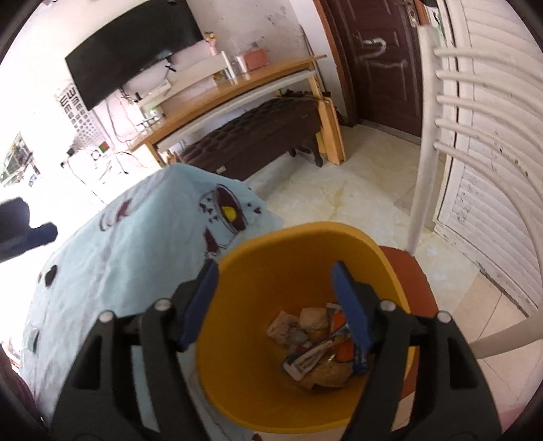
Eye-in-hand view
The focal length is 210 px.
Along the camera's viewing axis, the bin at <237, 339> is 10 in out.
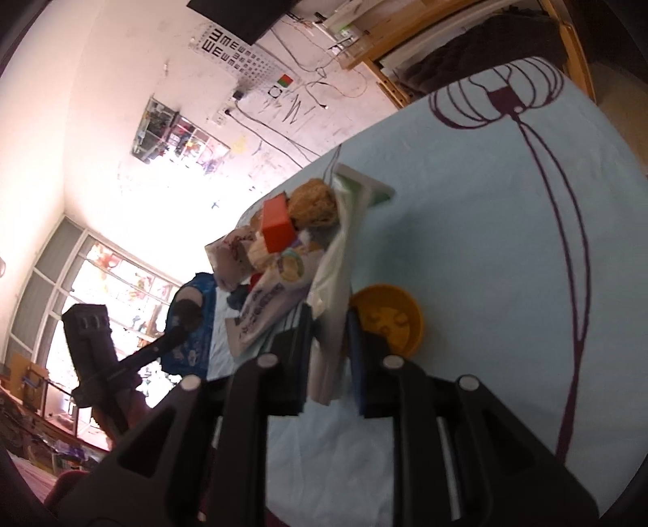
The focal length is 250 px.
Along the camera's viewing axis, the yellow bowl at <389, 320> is 4 in out.
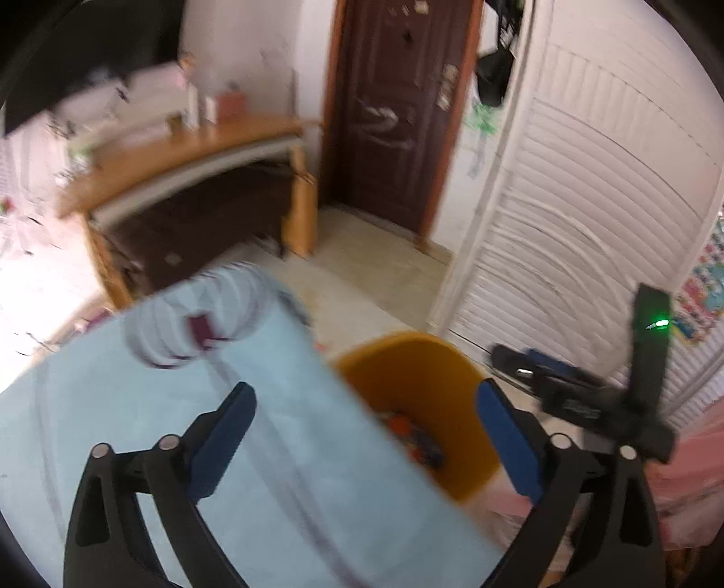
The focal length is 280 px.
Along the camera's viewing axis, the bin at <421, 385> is 17 in out.
